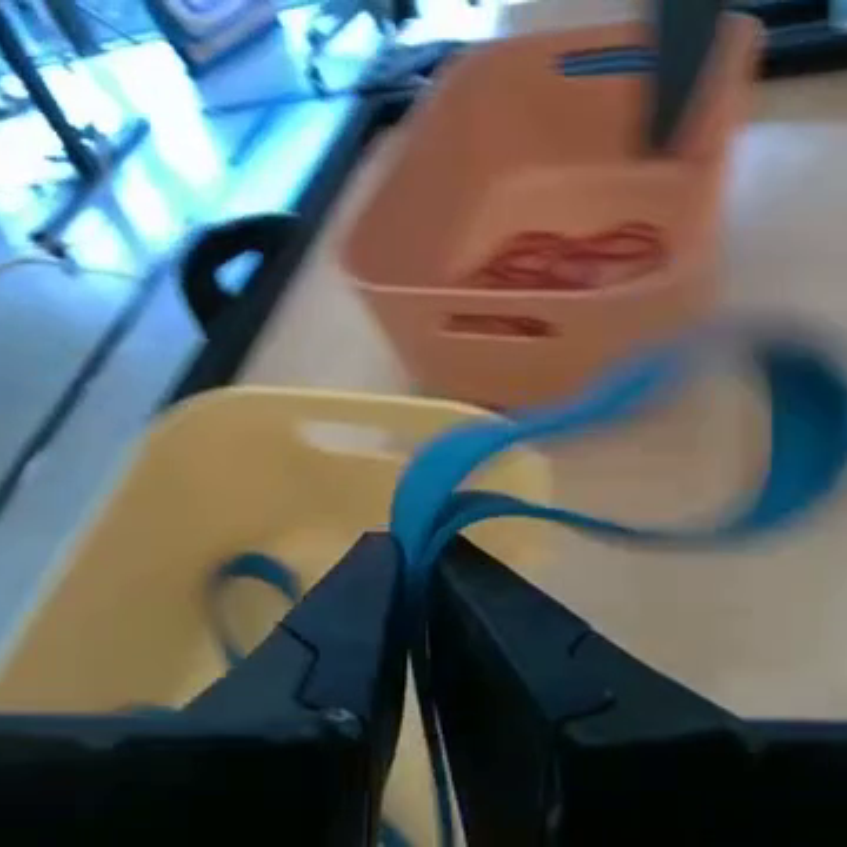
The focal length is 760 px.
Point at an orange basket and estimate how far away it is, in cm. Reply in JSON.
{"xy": [523, 165], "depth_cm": 43.1}
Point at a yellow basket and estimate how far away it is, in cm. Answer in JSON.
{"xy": [269, 462], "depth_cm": 29.1}
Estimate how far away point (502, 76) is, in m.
0.40
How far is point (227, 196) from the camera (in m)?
2.48
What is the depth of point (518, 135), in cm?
42.2
